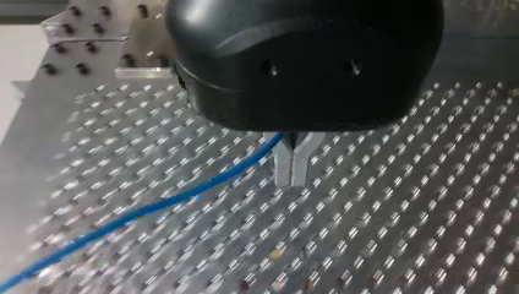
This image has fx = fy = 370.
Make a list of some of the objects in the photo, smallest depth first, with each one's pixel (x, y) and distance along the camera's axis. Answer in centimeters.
1. black bolt: [49, 69], 33.6 cm
2. black bolt: [82, 69], 33.7 cm
3. black bolt: [129, 60], 34.4 cm
4. black bolt: [163, 60], 34.6 cm
5. black bolt: [91, 47], 35.8 cm
6. black bolt: [67, 28], 37.3 cm

